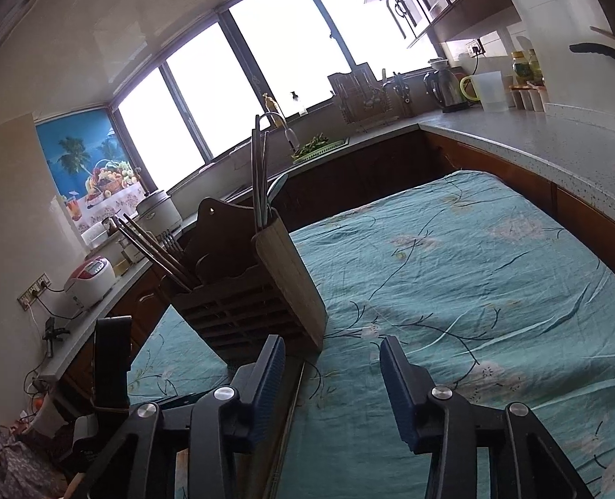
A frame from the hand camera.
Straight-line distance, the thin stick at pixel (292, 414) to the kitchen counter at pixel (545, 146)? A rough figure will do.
58 cm
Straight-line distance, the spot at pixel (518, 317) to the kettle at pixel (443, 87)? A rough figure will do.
130 cm
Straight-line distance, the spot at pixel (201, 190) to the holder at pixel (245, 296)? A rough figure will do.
202 cm
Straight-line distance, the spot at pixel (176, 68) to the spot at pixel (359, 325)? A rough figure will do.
248 cm
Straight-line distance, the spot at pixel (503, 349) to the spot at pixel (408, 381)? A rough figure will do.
16 cm
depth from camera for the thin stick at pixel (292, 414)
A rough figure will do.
22 cm
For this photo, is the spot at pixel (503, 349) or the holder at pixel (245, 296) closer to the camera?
the spot at pixel (503, 349)
